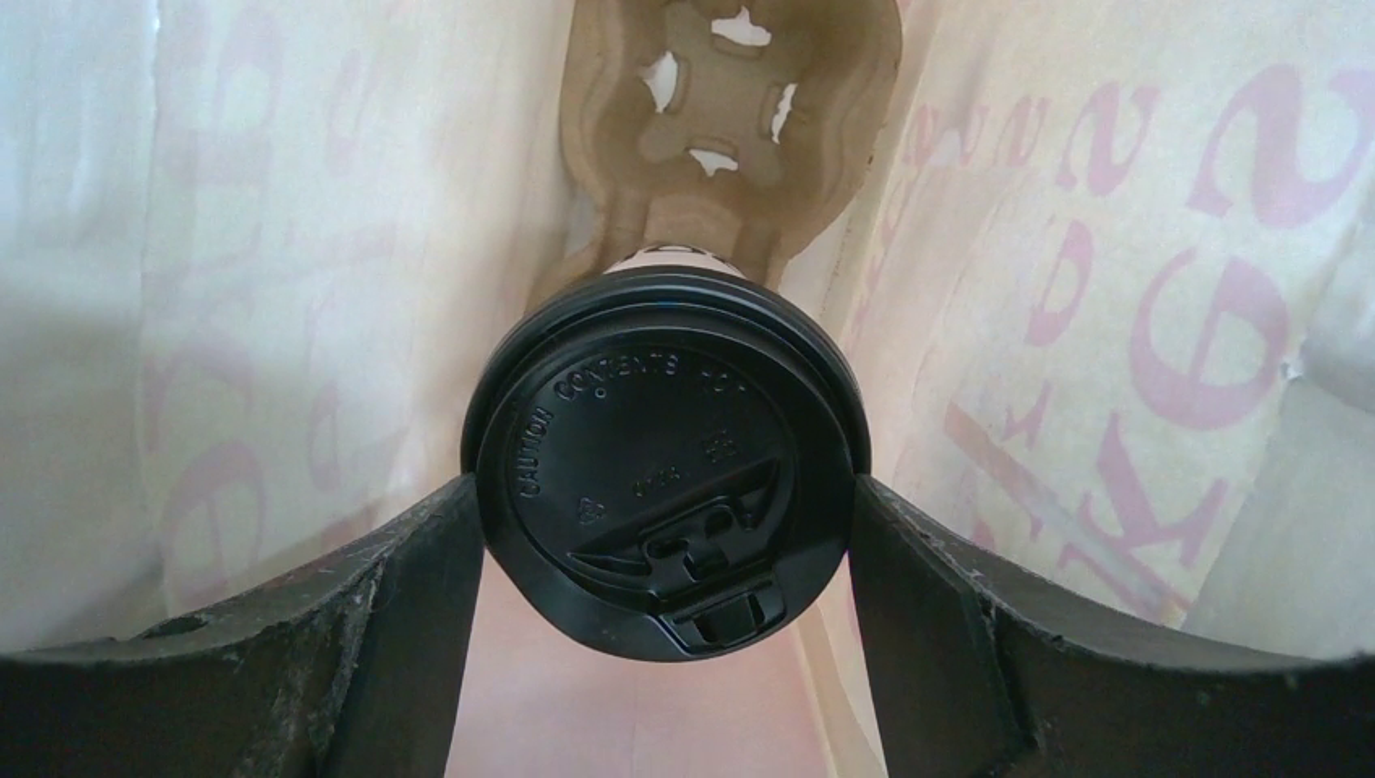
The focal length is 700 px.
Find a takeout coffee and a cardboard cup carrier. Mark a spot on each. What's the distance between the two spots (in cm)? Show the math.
Takeout coffee: at (657, 462), depth ~ 13.3 cm
Cardboard cup carrier: at (730, 130), depth ~ 22.4 cm
Offset in the image plane ~ 9.9 cm
Depth offset = 22.4 - 13.3 = 9.1 cm
Distance = sqrt(offset in the image plane**2 + depth offset**2) = sqrt(9.9**2 + 9.1**2) = 13.4 cm
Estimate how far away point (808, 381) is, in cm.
12.7
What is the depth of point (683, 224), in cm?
23.1
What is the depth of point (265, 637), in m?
0.07
